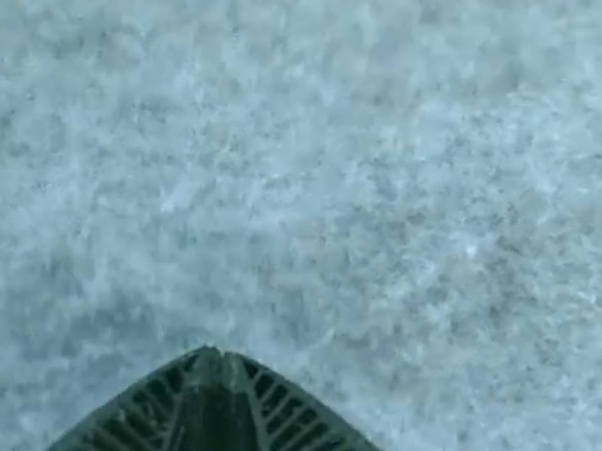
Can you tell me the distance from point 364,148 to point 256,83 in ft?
0.10

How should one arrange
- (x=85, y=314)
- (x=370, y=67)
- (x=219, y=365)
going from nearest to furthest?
(x=219, y=365)
(x=85, y=314)
(x=370, y=67)

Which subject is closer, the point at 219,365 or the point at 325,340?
the point at 219,365

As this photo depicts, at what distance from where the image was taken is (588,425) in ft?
0.47

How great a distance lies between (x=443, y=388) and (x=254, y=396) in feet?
0.16

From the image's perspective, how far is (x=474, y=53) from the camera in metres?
0.16

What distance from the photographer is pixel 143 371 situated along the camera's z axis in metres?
0.14

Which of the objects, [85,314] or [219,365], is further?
[85,314]

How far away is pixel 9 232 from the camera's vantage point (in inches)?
5.65

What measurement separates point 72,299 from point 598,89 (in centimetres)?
13.2

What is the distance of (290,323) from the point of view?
142mm

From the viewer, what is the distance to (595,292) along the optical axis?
0.15 meters

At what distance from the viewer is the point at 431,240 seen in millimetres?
150

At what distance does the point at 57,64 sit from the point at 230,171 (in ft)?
0.16

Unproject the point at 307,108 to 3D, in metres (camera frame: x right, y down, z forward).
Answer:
(0.002, -0.028, 0.157)

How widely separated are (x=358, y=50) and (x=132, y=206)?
0.07 m

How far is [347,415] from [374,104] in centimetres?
7.2

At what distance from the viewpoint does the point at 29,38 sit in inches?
6.19

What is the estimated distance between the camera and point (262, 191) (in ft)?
0.49

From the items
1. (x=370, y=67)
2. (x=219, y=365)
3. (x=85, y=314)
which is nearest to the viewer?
(x=219, y=365)

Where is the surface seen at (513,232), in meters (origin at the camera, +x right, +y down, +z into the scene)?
(0.048, 0.002, 0.152)

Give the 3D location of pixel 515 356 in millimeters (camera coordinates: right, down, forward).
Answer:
(46, 28, 144)

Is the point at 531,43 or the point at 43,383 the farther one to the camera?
the point at 531,43
